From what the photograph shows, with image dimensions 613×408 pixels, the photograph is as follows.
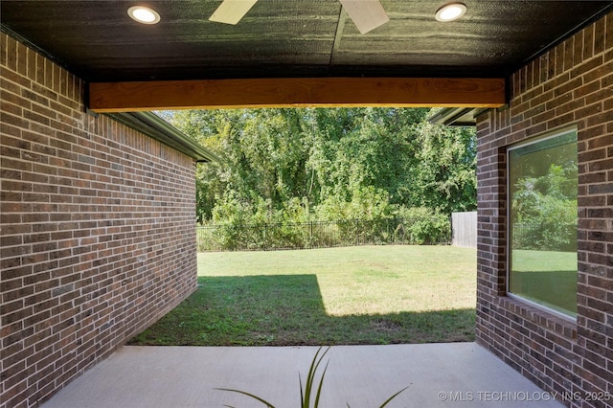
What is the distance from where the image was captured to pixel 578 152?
7.95 feet

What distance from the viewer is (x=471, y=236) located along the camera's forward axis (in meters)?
12.9

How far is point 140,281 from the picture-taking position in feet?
13.9

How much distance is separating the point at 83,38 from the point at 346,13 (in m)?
1.87

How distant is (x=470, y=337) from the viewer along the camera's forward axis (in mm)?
3920

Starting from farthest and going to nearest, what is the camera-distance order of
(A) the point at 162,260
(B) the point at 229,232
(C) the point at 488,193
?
(B) the point at 229,232
(A) the point at 162,260
(C) the point at 488,193

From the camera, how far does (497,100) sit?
3201 mm

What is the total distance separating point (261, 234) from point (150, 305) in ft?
28.6

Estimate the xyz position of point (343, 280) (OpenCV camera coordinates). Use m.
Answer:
(0.79, 1.63, 7.26)

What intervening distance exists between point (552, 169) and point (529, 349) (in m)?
1.55

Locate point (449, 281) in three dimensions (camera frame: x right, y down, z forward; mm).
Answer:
(2995, 1613, 7074)

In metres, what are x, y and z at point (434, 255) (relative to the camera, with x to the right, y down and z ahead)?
(4.11, 1.65, 10.88)

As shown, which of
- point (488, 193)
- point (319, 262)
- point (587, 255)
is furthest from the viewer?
point (319, 262)

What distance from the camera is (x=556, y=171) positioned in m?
2.81

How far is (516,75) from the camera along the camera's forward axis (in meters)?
3.08

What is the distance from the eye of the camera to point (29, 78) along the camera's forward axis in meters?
2.49

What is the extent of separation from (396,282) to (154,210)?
4.84 metres

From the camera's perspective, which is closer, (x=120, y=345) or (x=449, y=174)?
(x=120, y=345)

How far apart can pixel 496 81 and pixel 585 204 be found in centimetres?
143

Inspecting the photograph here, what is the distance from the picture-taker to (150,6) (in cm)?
203

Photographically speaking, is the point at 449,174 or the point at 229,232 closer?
the point at 229,232

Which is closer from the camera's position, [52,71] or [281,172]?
[52,71]

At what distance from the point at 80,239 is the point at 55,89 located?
4.27ft
